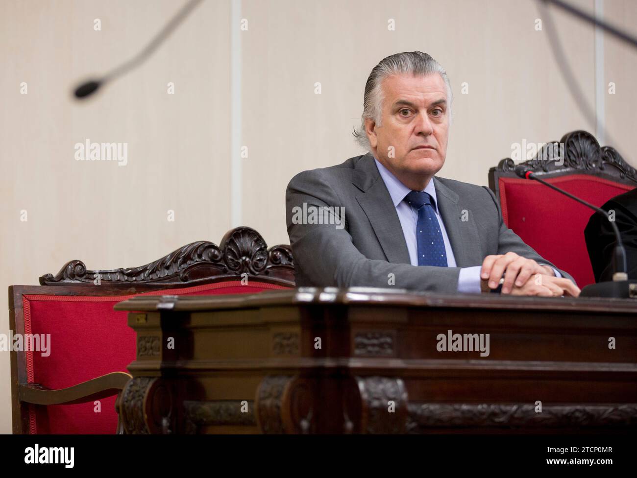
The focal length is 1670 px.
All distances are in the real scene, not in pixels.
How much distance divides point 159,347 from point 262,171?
3.87 m

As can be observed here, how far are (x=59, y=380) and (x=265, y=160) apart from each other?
202 centimetres

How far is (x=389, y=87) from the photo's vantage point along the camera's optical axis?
501 centimetres

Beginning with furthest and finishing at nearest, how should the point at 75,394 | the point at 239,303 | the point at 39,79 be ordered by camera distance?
the point at 39,79
the point at 75,394
the point at 239,303

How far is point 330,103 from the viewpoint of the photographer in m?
7.34

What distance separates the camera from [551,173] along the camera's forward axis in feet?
21.3

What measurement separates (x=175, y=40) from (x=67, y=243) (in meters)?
1.01

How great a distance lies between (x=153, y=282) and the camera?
223 inches

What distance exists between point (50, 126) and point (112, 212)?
1.40 feet

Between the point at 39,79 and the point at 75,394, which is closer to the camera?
the point at 75,394

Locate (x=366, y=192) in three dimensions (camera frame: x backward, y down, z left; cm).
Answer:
(-480, -13, -14)

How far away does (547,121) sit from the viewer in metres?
8.19

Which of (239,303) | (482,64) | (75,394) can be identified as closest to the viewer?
(239,303)

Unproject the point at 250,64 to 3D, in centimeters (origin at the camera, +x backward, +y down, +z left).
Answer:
(-714, -75, 29)

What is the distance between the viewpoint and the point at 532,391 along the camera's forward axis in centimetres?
298

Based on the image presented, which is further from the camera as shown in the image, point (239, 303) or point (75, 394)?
point (75, 394)

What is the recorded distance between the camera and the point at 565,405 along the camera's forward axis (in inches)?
119

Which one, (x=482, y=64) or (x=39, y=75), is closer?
(x=39, y=75)

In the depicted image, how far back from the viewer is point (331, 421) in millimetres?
2639

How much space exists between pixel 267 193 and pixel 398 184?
220 cm

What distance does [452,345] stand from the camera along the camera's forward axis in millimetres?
2850

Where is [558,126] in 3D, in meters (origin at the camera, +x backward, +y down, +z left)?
(-8.21, -0.55, -1.18)

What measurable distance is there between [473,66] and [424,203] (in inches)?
124
